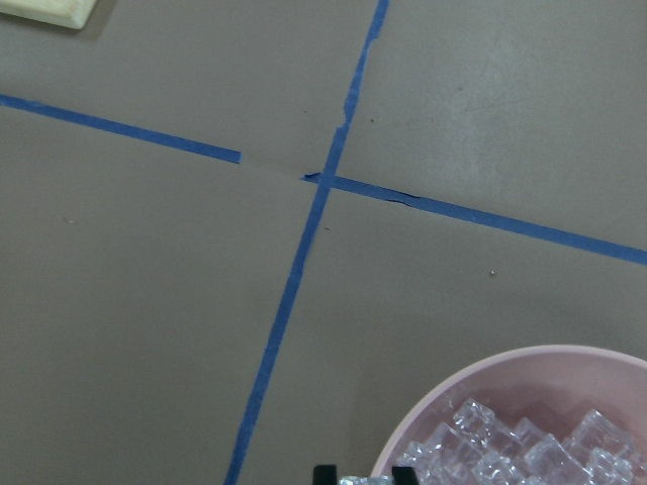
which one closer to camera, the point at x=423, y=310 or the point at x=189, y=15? point at x=423, y=310
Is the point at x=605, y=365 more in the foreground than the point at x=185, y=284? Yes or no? Yes
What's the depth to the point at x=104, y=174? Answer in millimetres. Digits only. 381
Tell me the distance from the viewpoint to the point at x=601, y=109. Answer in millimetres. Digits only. 359
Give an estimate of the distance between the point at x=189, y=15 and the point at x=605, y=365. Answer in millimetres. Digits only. 413
